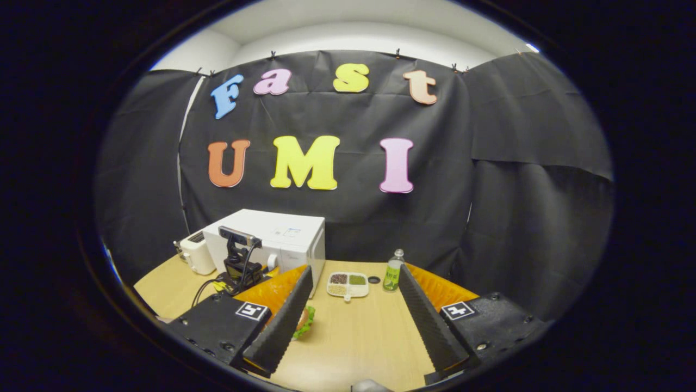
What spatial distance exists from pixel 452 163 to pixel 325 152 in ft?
2.15

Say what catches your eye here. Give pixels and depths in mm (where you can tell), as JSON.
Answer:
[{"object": "bare wooden table", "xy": [359, 338]}, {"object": "microwave", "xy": [282, 239], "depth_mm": 487}, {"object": "sandwich", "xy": [304, 322]}]

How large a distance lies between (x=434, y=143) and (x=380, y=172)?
330 millimetres

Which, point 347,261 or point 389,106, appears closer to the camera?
point 389,106

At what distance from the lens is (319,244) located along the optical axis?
2.073 ft

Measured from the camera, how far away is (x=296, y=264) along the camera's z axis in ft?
1.47

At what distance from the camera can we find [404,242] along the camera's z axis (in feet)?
2.87

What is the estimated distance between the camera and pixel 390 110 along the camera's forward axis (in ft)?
2.50

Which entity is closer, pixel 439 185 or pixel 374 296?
pixel 374 296

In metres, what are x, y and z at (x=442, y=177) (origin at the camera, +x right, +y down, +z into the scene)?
(0.472, -0.134, 0.795)

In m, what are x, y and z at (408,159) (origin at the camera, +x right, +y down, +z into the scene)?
(0.282, -0.227, 0.796)

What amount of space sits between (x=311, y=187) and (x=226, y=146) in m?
0.62

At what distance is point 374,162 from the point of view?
81.9 cm

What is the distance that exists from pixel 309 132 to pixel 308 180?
28.6 cm

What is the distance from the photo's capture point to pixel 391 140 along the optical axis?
791 mm

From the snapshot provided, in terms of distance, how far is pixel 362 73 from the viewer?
721mm

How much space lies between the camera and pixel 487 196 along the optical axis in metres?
0.64
